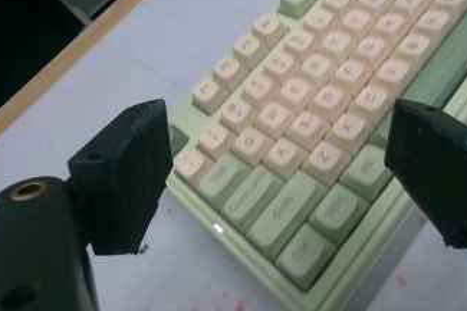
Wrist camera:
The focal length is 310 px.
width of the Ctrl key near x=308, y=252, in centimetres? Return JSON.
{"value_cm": 1.7}
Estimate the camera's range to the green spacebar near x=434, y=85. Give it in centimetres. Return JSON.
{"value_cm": 14.7}
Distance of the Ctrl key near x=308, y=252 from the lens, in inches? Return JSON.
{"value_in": 5.0}
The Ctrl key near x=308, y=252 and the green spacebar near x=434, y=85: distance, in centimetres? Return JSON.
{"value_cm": 9.8}
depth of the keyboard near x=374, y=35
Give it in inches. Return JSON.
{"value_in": 6.9}
